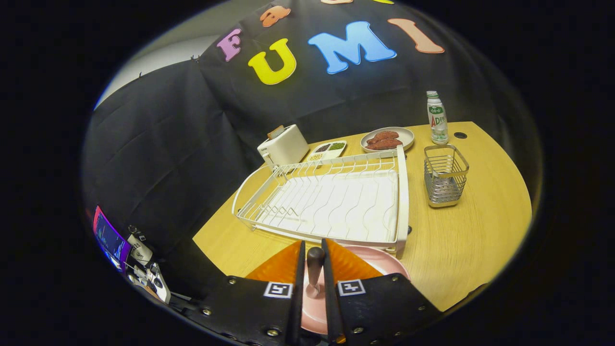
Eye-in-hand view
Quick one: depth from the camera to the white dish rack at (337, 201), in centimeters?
36 cm
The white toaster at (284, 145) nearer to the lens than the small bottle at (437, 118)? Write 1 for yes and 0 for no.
0
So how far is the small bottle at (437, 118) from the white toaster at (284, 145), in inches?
22 in
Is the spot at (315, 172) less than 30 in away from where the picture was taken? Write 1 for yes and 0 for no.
1
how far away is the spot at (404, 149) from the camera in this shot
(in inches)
17 in
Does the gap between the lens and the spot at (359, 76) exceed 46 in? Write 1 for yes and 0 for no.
0
